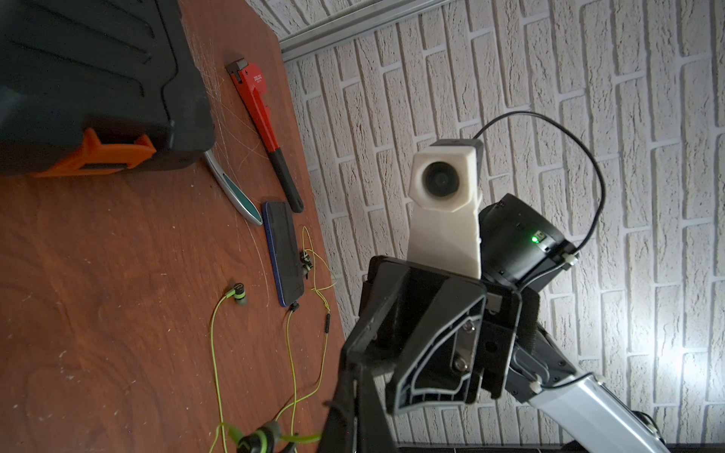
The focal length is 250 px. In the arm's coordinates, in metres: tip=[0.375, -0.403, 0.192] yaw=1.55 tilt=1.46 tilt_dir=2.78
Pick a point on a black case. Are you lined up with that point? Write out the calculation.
Black case: pixel (96, 67)
Going straight down, the gripper lands at: (47, 407)
Offset right in the picture: about -0.101 m (measured in the arm's xy plane; from this camera angle, the point appears right of the landing spot)
Offset up in the picture: about 0.103 m
Picture right, in the arm's axes = (cos(yaw), sin(yaw)) = (cos(1.55), sin(1.55)) = (0.021, 1.000)
Picture up, in the arm's axes = (-sin(yaw), cos(yaw)) = (-1.000, 0.021)
Move = offset right * picture right + offset up * picture up = -0.101 * (0.021, 1.000) + 0.103 * (-1.000, 0.021) = (-0.105, -0.099) m
Target = tip + move = (0.375, -0.403) + (-0.105, -0.099) = (0.270, -0.502) m
Distance to move = sqrt((-0.105)^2 + (-0.099)^2) = 0.144 m
Lined up (within 0.02 m)? 0.144 >= 0.02, so no
